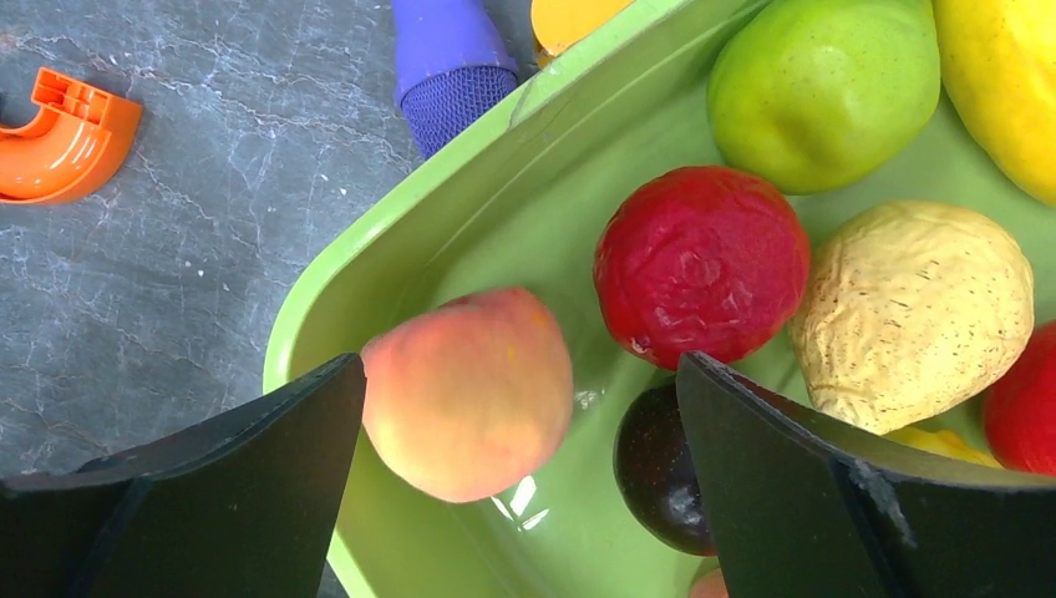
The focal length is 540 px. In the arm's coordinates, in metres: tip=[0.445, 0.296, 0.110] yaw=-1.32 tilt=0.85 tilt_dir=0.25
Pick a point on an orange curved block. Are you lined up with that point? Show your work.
Orange curved block: pixel (62, 117)
Going straight down, the gripper lands at: (523, 347)
Error right in the picture ≈ -0.196 m
Error up in the picture ≈ 0.094 m
Picture right, in the arm's axes = (cos(yaw), sin(yaw)) = (cos(-1.32), sin(-1.32)) = (0.248, -0.969)
Picture up, in the arm's axes = (-sin(yaw), cos(yaw)) = (0.969, 0.248)
Move = error right × picture right + error up × picture up = -0.196 × (0.248, -0.969) + 0.094 × (0.969, 0.248) = (0.042, 0.213) m
Target = tip + move = (0.445, 0.296) + (0.042, 0.213) = (0.487, 0.509) m
Distance to move = √(0.042² + 0.213²) = 0.217 m
Lined up (within 0.02 m)? 0.217 ≥ 0.02, so no
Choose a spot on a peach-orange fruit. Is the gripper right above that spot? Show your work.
Peach-orange fruit: pixel (467, 393)
Going straight down, the gripper lands at: (523, 347)
Error right in the picture ≈ -0.018 m
Error up in the picture ≈ -0.012 m
Picture right, in the arm's axes = (cos(yaw), sin(yaw)) = (cos(-1.32), sin(-1.32)) = (0.248, -0.969)
Picture up, in the arm's axes = (-sin(yaw), cos(yaw)) = (0.969, 0.248)
Move = error right × picture right + error up × picture up = -0.018 × (0.248, -0.969) + (-0.012) × (0.969, 0.248) = (-0.016, 0.014) m
Target = tip + move = (0.445, 0.296) + (-0.016, 0.014) = (0.429, 0.310) m
Distance to move = √((-0.016)² + 0.014²) = 0.021 m
Lined up (within 0.02 m)? 0.021 ≥ 0.02, so no
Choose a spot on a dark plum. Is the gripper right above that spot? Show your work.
Dark plum: pixel (654, 466)
Going straight down, the gripper lands at: (523, 347)
Error right in the picture ≈ 0.046 m
Error up in the picture ≈ -0.043 m
Picture right, in the arm's axes = (cos(yaw), sin(yaw)) = (cos(-1.32), sin(-1.32)) = (0.248, -0.969)
Picture up, in the arm's axes = (-sin(yaw), cos(yaw)) = (0.969, 0.248)
Move = error right × picture right + error up × picture up = 0.046 × (0.248, -0.969) + (-0.043) × (0.969, 0.248) = (-0.030, -0.055) m
Target = tip + move = (0.445, 0.296) + (-0.030, -0.055) = (0.415, 0.241) m
Distance to move = √((-0.030)² + (-0.055)²) = 0.063 m
Lined up (within 0.02 m)? 0.063 ≥ 0.02, so no
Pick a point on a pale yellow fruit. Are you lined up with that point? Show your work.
Pale yellow fruit: pixel (917, 312)
Going straight down, the gripper lands at: (523, 347)
Error right in the picture ≈ 0.126 m
Error up in the picture ≈ 0.012 m
Picture right, in the arm's axes = (cos(yaw), sin(yaw)) = (cos(-1.32), sin(-1.32)) = (0.248, -0.969)
Picture up, in the arm's axes = (-sin(yaw), cos(yaw)) = (0.969, 0.248)
Move = error right × picture right + error up × picture up = 0.126 × (0.248, -0.969) + 0.012 × (0.969, 0.248) = (0.043, -0.119) m
Target = tip + move = (0.445, 0.296) + (0.043, -0.119) = (0.488, 0.177) m
Distance to move = √(0.043² + (-0.119)²) = 0.127 m
Lined up (within 0.02 m)? 0.127 ≥ 0.02, so no
